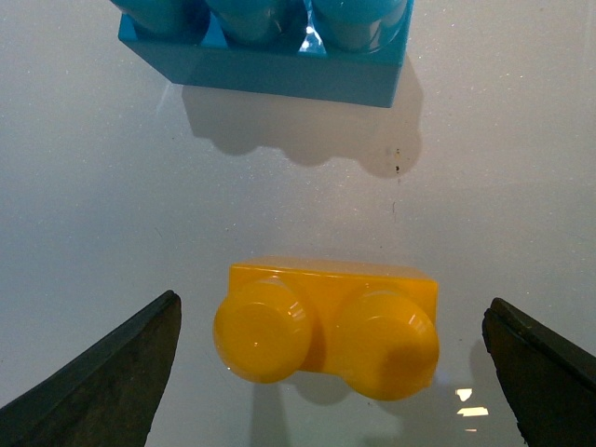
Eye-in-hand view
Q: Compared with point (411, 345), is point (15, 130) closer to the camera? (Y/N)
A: N
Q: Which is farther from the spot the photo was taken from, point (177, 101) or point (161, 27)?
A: Point (177, 101)
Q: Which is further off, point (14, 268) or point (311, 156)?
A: Point (14, 268)
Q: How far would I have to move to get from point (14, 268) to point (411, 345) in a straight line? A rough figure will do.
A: Approximately 0.18 m
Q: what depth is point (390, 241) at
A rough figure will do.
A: Approximately 0.14 m
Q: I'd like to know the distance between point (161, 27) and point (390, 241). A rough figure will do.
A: Approximately 0.11 m
